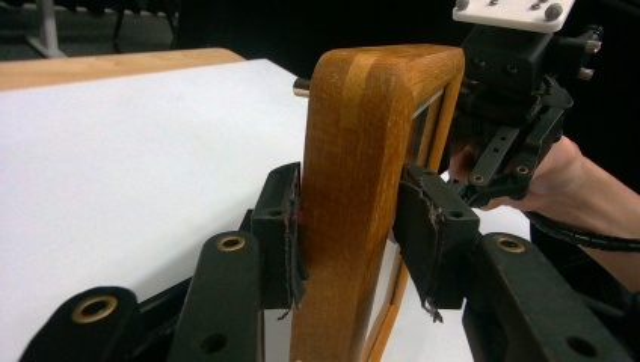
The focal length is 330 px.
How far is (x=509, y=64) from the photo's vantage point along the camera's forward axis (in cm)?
18.5

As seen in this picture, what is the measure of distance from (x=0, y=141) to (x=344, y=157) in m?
0.30

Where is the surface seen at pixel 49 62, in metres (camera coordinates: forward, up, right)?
(0.376, 0.138, -0.314)

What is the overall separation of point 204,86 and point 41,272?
0.30 meters

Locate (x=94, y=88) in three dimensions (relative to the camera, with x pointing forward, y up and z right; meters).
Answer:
(0.337, 0.097, -0.234)

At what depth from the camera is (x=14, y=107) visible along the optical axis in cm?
27.6

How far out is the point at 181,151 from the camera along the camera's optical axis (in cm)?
30.8

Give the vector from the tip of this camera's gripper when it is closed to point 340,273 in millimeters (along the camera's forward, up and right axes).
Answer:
(-22, -23, -4)

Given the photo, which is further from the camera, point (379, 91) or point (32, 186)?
point (32, 186)

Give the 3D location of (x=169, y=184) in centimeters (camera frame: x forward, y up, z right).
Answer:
(27.0, -0.3, -12.4)

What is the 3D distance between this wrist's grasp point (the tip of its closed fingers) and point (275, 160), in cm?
24.7

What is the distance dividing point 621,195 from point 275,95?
40.1 centimetres

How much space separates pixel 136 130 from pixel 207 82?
0.511 ft

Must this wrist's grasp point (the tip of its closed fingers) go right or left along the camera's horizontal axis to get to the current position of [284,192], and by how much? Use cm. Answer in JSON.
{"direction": "left", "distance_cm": 1.9}

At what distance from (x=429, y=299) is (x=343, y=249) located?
0.02 meters

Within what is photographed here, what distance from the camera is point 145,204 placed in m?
0.25

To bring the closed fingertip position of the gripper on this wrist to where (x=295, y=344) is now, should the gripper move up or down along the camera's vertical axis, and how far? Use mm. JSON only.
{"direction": "down", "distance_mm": 50}

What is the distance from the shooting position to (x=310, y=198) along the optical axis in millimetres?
87

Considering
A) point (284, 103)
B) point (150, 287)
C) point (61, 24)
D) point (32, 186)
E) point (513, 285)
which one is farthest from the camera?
point (61, 24)

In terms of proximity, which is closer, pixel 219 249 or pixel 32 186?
pixel 219 249

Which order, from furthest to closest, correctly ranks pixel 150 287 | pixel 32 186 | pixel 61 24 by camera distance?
1. pixel 61 24
2. pixel 32 186
3. pixel 150 287

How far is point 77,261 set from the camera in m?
0.20

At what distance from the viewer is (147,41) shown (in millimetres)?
1862

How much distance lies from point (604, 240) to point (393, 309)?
0.560 ft

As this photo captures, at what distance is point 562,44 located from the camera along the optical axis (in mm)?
178

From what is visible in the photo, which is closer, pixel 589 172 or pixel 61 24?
pixel 589 172

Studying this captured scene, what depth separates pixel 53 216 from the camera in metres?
0.21
